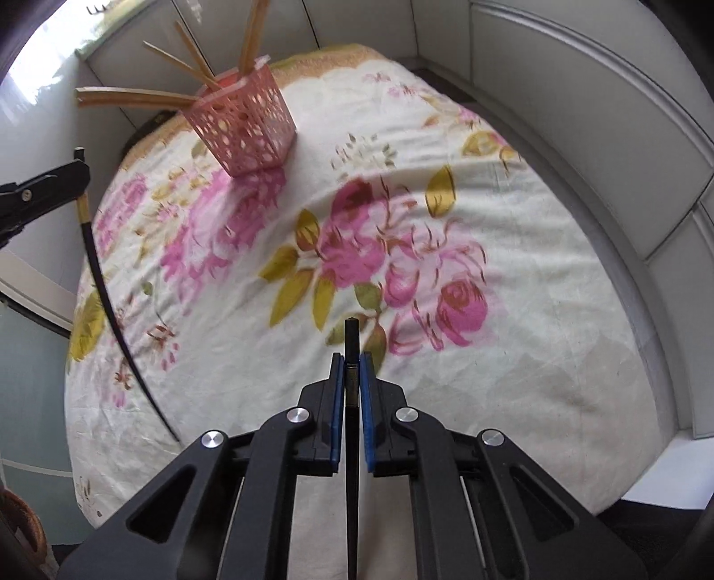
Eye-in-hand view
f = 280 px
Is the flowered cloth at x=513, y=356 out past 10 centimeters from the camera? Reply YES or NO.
YES

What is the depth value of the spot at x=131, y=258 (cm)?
25.4 centimeters

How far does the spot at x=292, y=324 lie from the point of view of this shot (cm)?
17.1 centimeters

